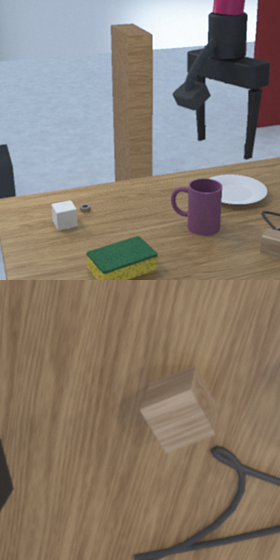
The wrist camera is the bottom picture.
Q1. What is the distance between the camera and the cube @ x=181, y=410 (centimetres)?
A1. 32

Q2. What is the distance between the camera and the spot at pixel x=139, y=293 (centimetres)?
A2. 32

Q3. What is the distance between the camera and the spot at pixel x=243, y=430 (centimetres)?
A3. 36

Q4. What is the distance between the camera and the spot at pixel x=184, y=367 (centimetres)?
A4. 34

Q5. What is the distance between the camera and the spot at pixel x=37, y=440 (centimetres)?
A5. 39

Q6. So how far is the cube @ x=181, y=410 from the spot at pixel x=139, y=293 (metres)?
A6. 0.08

